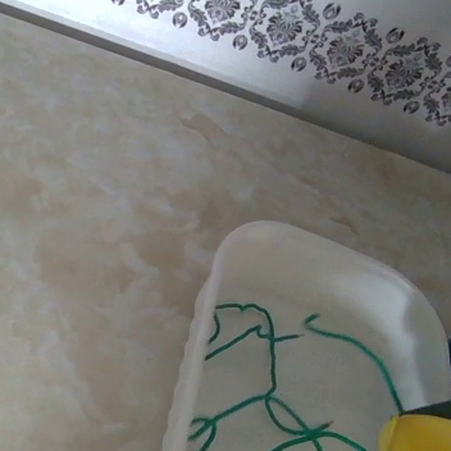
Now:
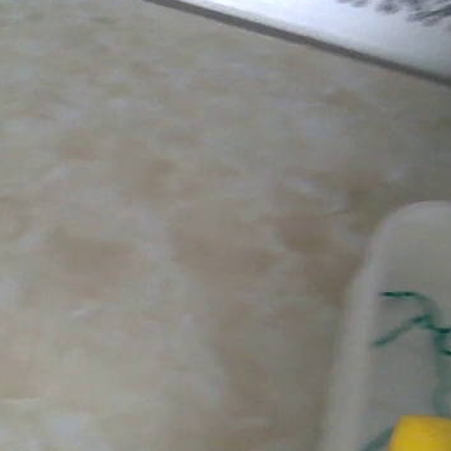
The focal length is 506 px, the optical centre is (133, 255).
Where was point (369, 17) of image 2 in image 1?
[223, 50]
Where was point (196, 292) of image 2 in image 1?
[61, 309]
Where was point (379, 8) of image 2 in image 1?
[231, 43]
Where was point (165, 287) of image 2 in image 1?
[32, 305]
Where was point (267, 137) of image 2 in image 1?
[131, 159]
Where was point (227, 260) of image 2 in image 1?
[90, 277]
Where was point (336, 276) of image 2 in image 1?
[189, 289]
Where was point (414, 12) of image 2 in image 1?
[259, 49]
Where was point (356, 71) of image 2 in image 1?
[213, 98]
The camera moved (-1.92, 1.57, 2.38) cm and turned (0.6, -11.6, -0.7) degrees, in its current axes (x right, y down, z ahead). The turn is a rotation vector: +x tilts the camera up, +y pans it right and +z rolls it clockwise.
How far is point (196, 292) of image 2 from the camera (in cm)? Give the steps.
In image 1: (61, 309)
Lens distortion: small
With the camera's turn undone = (61, 309) rotated by (-0.6, 11.6, 0.7) degrees = (163, 314)
Disparity in x = 163 - 196 = -33 px
Pixels from centre = 163 - 133 = 30 px
Depth = (focal length · move right - pixels from centre · move ahead) / disparity = (506 · (-1.92) - 30 · 2.38) / (-33) = (-971.52 - 71.4) / (-33) = -1042.92 / (-33) = 31.6 cm
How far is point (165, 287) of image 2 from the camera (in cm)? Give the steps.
In image 1: (32, 305)
Lens distortion: small
With the camera's turn undone = (32, 305) rotated by (-0.6, 11.6, 0.7) degrees = (135, 309)
Disparity in x = 135 - 165 = -30 px
Pixels from centre = 135 - 133 = 2 px
Depth = (focal length · move right - pixels from centre · move ahead) / disparity = (506 · (-1.92) - 2 · 2.38) / (-30) = (-971.52 - 4.76) / (-30) = -976.28 / (-30) = 32.5 cm
